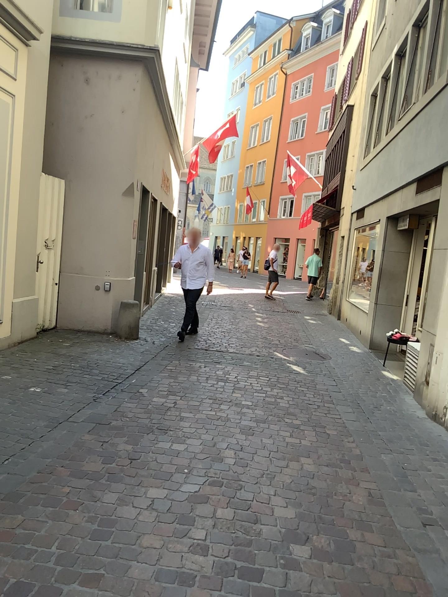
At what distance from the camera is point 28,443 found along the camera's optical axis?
3359 millimetres

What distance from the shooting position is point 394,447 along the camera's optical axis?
3969 mm

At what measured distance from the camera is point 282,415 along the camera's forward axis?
445 cm

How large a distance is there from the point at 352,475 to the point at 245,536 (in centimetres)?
117

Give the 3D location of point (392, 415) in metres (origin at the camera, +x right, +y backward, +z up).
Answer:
(1.62, -4.82, -1.15)

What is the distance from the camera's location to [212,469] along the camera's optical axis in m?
3.18

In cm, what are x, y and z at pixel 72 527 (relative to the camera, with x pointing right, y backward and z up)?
(-74, -240, -111)

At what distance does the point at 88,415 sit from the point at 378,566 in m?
2.45

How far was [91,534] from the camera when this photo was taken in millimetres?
2357

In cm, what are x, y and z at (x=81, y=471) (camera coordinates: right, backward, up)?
(-86, -300, -105)

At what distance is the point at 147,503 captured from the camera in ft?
8.77

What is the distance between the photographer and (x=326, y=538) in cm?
253

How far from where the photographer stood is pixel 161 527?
2463 mm

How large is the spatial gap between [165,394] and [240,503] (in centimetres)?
204

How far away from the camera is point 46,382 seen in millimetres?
4668
